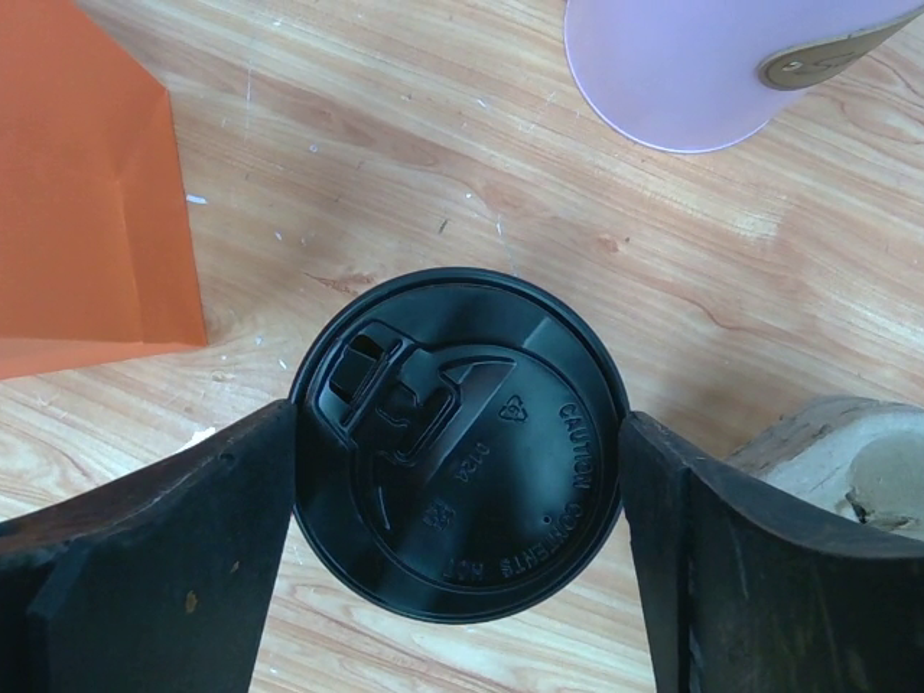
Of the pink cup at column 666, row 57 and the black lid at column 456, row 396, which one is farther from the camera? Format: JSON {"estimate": "pink cup"}
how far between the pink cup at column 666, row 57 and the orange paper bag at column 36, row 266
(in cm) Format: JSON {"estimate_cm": 19.8}
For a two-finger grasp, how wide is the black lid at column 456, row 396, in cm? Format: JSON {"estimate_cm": 7.1}
